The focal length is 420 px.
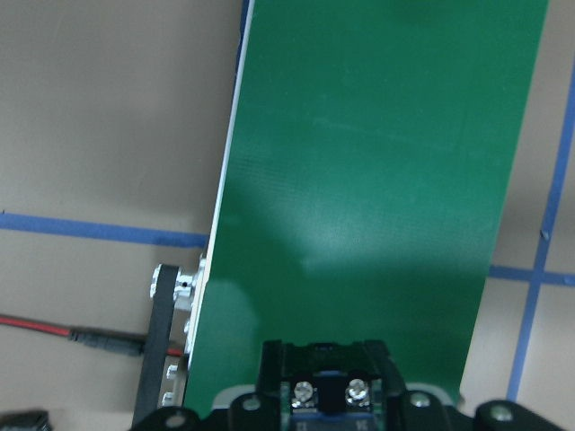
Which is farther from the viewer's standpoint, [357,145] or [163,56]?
[163,56]

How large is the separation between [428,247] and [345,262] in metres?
0.04

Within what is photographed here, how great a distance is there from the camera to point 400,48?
0.670ft

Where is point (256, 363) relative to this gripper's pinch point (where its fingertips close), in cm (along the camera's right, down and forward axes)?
(-3.0, 1.8, 5.4)

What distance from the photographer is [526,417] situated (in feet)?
0.33

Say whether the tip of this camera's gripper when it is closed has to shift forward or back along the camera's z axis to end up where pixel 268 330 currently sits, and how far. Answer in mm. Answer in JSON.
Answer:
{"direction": "forward", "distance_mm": 53}

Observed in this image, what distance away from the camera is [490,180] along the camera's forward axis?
0.720ft

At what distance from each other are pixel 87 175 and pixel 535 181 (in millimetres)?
311

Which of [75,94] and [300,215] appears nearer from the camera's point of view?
[300,215]

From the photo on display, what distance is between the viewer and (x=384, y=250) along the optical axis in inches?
8.52

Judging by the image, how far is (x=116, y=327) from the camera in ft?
0.89

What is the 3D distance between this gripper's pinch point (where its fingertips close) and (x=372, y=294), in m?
0.07

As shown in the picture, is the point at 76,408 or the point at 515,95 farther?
the point at 76,408

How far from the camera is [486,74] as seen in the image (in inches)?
8.35

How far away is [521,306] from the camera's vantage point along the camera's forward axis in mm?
321

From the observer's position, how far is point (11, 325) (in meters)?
0.26

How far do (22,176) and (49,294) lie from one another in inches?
2.96

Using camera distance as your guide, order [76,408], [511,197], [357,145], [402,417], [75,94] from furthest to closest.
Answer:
[511,197]
[76,408]
[75,94]
[357,145]
[402,417]

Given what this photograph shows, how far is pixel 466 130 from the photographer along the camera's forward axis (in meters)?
0.21

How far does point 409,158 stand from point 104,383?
24.0 centimetres

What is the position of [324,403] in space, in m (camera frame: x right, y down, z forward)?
(0.009, 0.050, 0.113)

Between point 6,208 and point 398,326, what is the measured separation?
0.24m

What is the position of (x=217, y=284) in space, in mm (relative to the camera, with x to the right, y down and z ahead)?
(-36, 33, 206)

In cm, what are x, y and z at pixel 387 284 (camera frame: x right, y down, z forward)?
(5.1, 3.5, 21.9)

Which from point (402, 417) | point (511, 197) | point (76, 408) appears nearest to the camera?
point (402, 417)

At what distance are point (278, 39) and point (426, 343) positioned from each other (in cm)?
17.4

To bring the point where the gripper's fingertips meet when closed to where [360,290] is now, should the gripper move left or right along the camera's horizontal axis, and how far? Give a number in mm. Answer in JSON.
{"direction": "right", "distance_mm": 24}
